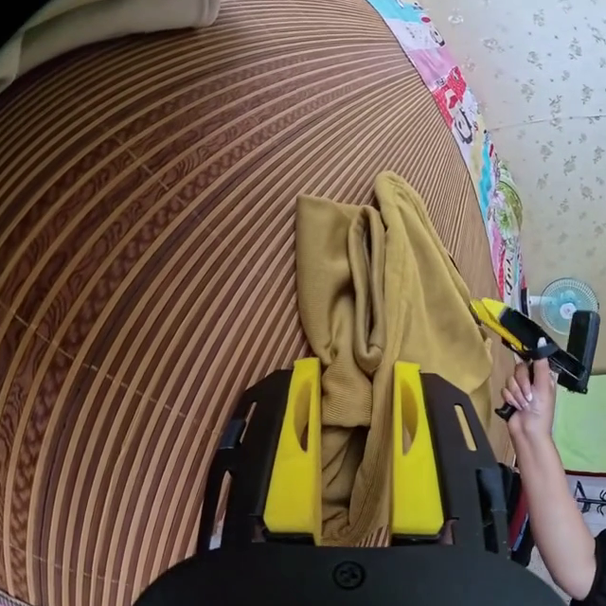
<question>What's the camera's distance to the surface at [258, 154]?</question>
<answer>17.3 centimeters</answer>
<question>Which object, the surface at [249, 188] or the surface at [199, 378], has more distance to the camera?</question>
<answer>the surface at [249, 188]</answer>
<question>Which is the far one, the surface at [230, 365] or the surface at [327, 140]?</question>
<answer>the surface at [327, 140]</answer>
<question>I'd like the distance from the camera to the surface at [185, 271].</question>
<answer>13.6 centimeters</answer>
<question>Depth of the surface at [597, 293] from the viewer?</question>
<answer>105.3 centimeters</answer>
